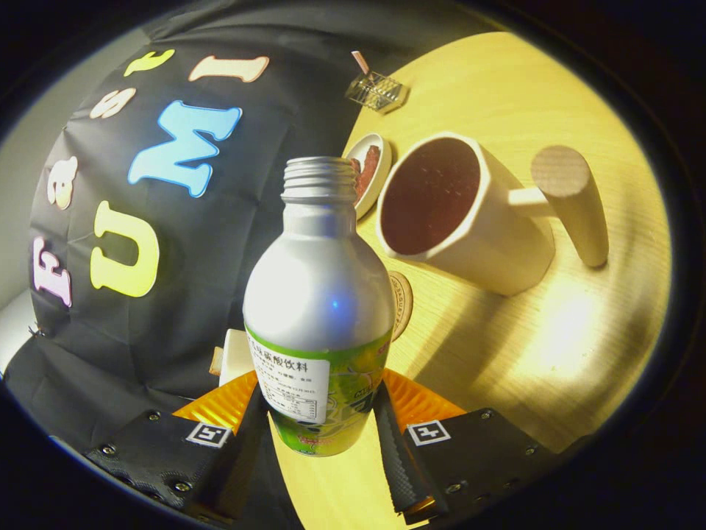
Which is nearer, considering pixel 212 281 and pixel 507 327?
pixel 507 327

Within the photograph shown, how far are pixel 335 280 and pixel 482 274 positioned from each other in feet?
0.291

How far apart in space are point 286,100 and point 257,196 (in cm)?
36.7

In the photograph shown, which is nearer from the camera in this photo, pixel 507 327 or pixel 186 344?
pixel 507 327

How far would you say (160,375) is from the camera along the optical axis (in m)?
0.572

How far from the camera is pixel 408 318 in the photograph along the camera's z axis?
24.6 centimetres

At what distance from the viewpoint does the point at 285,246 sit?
3.25 inches

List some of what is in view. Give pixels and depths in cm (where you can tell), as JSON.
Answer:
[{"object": "bottle", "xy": [318, 310], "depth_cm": 7.4}, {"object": "cup", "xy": [465, 213]}, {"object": "table", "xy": [549, 346]}]

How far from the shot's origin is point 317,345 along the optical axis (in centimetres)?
7.4

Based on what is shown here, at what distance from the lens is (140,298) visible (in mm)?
511

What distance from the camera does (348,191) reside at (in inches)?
3.30

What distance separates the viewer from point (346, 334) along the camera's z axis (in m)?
0.076

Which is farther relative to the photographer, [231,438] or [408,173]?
[408,173]

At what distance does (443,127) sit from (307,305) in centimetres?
32.8

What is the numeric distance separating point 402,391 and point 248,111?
0.779m

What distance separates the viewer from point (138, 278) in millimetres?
498

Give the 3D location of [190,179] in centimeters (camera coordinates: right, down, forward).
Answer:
(-43.0, -27.7, 50.6)

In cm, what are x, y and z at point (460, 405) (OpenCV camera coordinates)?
(10.0, 13.7, 16.0)
